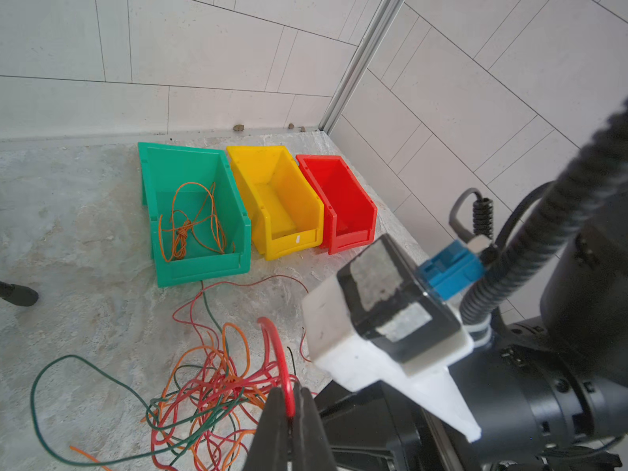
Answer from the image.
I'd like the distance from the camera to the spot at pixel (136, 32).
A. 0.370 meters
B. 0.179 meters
A
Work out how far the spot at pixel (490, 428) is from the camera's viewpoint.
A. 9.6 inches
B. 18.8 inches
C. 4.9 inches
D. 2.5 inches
C
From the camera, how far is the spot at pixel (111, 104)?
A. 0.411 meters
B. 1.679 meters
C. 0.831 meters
A
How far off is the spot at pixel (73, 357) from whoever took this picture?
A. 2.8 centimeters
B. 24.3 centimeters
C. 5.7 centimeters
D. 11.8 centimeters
B
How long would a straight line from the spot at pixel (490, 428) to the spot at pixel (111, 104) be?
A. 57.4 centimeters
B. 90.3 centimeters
A
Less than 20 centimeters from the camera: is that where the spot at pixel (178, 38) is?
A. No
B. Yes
A
